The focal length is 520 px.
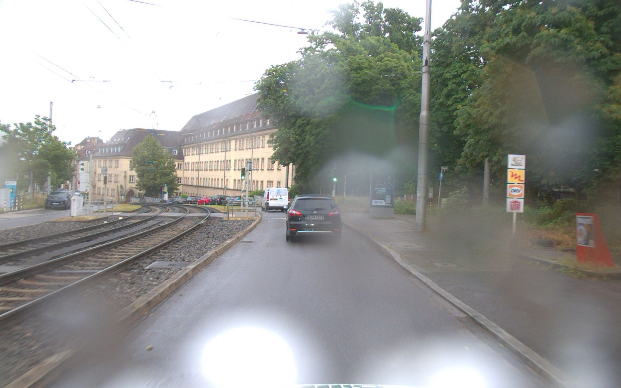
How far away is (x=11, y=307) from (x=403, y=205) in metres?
33.8

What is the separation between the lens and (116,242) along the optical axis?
14.8 metres

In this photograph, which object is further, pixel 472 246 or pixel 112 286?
pixel 472 246

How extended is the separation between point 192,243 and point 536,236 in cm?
904

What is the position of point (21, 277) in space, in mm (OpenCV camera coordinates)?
(-5161, 1446, 9152)

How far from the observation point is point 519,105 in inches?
581

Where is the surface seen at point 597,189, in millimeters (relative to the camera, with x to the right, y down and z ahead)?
(7675, -43, 14231)

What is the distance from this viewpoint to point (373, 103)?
53.8 m

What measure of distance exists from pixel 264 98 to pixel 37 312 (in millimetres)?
54457

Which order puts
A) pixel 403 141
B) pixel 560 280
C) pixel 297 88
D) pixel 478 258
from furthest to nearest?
pixel 297 88, pixel 403 141, pixel 478 258, pixel 560 280

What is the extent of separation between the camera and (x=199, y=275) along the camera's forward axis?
30.6ft

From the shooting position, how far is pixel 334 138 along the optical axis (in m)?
49.3

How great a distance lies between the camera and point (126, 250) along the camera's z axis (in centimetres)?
1402

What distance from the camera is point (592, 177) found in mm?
14329

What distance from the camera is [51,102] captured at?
63.7 meters

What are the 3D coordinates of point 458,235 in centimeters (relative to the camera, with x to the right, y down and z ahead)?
(452, 136, 1653)

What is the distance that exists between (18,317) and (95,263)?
5.26m

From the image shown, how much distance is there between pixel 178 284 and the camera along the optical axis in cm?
825

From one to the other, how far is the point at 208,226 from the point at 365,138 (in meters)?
32.1

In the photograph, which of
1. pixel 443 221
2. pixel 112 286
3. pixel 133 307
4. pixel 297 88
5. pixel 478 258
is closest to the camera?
pixel 133 307

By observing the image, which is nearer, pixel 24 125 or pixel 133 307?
pixel 133 307

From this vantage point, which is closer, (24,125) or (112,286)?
(112,286)

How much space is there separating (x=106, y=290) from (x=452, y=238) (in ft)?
38.0
